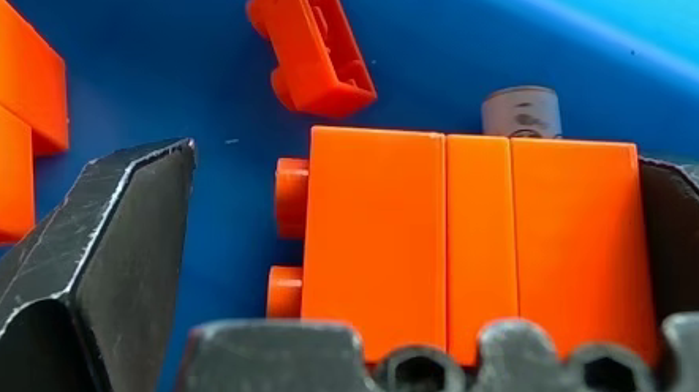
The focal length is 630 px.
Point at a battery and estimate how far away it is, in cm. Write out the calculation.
Pixel: (522, 111)
Edges: (481, 112), (559, 112)
Size in pixels = 559 − 481 = 78 px
True size ≈ 1.3 cm
Distance from the camera = focal length × true size / size in pixels = 630 × 1.3 / 78 = 10.5 cm
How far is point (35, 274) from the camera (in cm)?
6.1
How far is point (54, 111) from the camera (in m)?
0.11
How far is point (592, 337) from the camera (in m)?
0.08
